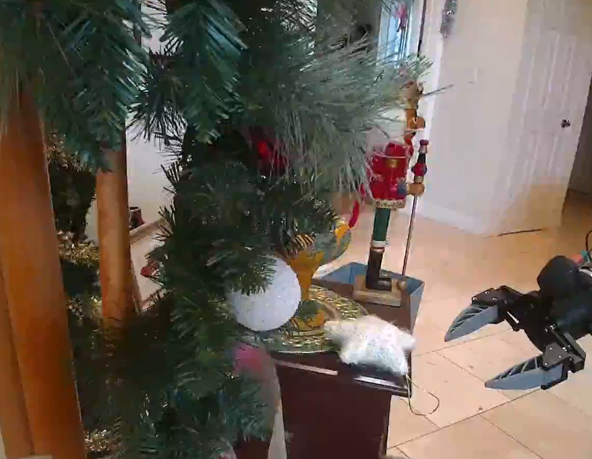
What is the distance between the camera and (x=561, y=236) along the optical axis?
14.551ft

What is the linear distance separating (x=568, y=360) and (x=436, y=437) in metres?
1.206

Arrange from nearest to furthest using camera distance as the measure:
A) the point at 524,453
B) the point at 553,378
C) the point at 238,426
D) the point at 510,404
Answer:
the point at 238,426
the point at 553,378
the point at 524,453
the point at 510,404

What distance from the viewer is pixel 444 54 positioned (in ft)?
13.666

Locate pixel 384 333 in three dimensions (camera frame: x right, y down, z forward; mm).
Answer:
(121, 132, 663)

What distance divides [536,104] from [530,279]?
5.017 ft

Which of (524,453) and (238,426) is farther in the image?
(524,453)

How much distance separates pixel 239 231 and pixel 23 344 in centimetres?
19.3

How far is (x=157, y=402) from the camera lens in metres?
0.389

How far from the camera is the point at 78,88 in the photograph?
0.847 ft

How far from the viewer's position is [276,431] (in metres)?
0.465

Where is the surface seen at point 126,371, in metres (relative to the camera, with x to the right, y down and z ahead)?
(-0.136, 0.113, 0.389)

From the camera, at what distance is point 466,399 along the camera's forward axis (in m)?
1.852

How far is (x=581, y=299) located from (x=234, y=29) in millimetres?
482

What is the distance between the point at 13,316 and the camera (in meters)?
0.350

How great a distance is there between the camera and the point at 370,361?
2.119 ft

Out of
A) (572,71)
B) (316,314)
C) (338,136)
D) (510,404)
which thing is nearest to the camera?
(338,136)

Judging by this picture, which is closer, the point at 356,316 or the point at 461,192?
the point at 356,316

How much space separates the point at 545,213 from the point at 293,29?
4.698 meters

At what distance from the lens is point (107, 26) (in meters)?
0.249

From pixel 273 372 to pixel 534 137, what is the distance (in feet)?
13.693

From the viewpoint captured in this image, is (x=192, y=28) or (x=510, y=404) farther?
(x=510, y=404)

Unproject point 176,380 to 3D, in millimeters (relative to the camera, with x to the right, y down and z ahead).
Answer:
(-87, 112, 365)
